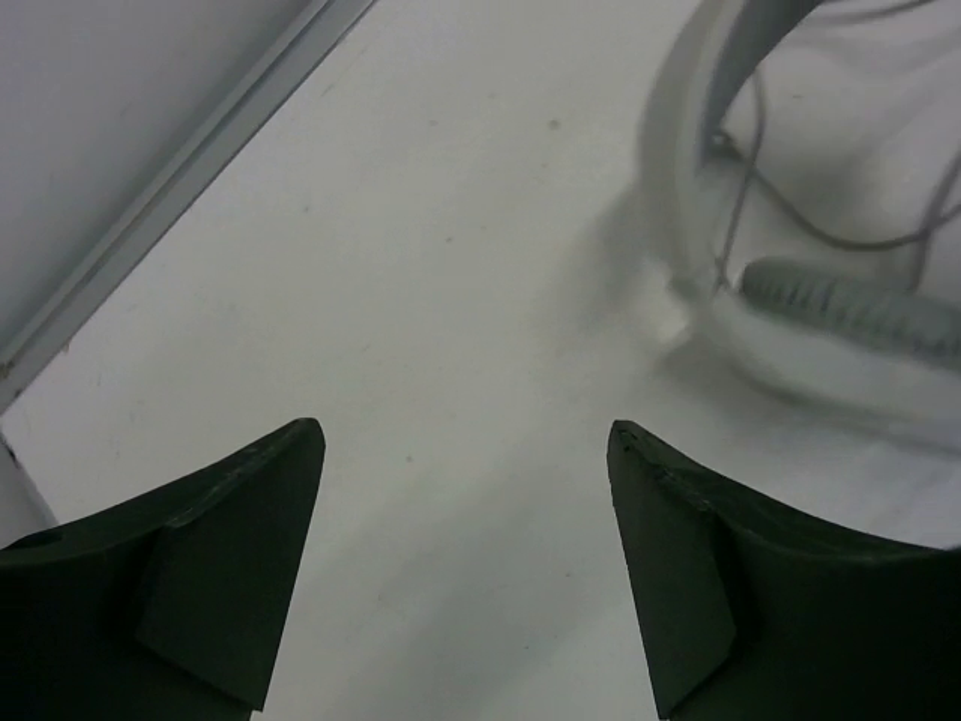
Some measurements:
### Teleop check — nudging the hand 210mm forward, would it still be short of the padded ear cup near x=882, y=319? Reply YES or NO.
NO

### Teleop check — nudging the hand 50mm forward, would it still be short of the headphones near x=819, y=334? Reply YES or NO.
YES

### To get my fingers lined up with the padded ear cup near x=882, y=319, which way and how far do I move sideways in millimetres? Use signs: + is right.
+178

